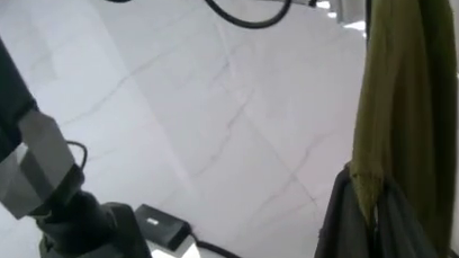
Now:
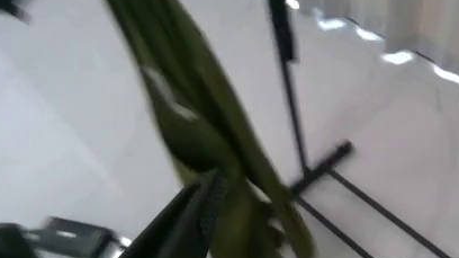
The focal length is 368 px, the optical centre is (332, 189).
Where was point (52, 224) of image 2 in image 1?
[143, 211]
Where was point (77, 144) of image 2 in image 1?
[171, 144]
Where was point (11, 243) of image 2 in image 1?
[123, 221]
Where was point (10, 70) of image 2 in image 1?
[129, 74]
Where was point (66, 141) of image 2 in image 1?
[164, 140]
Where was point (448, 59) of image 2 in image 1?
out of view
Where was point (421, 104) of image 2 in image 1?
out of view
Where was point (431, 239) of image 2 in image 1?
out of view
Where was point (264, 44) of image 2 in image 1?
[349, 73]
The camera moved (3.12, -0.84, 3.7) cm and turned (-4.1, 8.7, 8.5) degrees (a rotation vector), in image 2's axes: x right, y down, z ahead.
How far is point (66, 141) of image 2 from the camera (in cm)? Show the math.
Match in image 1: (164, 140)
Lens distortion: small
Without the rotation = (164, 140) rotated by (4.1, -8.7, -8.5) degrees = (81, 140)
Shift in x = 81 − 66 = 15 px
Pixels from centre = 81 − 332 = -251 px
Depth = (focal length × move right − pixels from centre × move ahead) / shift = (368 × 3.12 − (-251) × 3.7) / 15 = (1148.16 − (-928.7)) / 15 = 2076.86 / 15 = 138.5 cm
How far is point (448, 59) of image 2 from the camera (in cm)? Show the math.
Match in image 1: out of view, so can't triangulate
Depth by eye ≈ 139.4 cm
